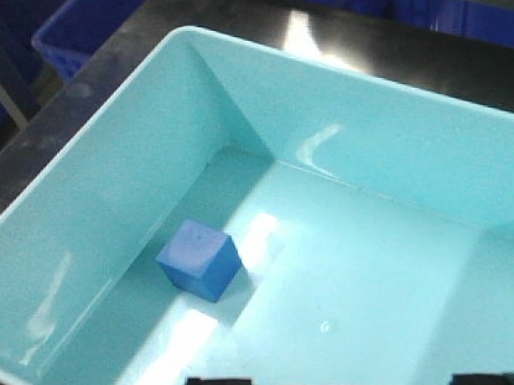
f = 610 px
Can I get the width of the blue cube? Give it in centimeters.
4.5 cm

